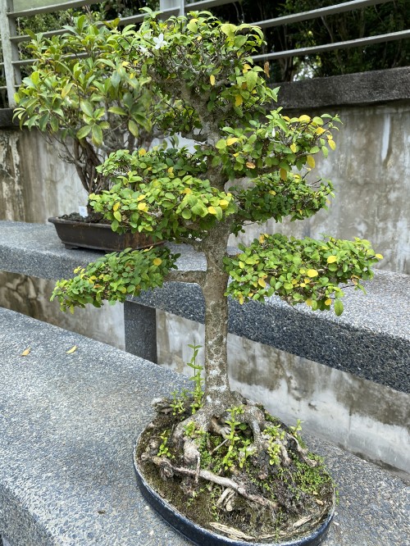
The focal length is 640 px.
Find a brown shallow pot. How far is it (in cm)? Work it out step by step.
Position in the image: (97, 236)
Endpoints: (48, 220), (161, 243)
Size in pixels = √((161 - 48)² + (243 - 220)²) = 115 px
True size ≈ 38.0 cm
Depth = focal length × true size / size in pixels = 640 × 38.0 / 115 = 211.5 cm
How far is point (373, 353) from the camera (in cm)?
144.1
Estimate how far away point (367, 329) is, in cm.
144.1
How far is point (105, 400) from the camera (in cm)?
155.4
